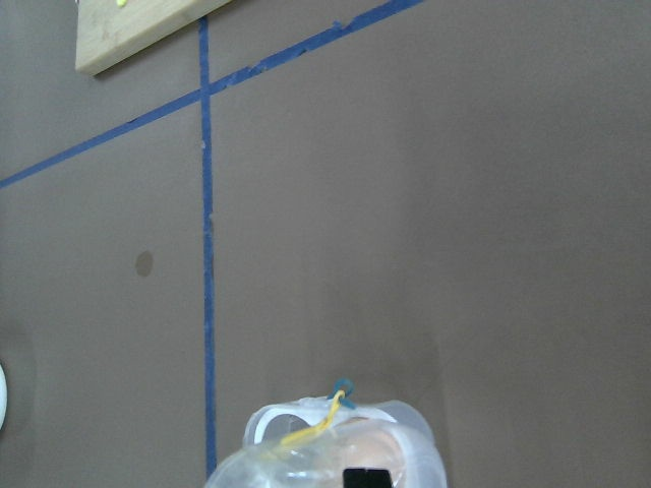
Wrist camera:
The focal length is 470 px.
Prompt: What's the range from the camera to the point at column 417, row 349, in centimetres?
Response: 26 cm

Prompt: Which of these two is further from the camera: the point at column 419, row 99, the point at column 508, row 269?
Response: the point at column 419, row 99

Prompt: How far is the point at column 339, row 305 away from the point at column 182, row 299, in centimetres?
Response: 14 cm

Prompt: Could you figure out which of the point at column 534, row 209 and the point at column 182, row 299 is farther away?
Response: the point at column 182, row 299

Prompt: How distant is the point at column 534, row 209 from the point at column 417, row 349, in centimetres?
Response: 10 cm

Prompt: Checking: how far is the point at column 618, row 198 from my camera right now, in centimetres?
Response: 22 cm

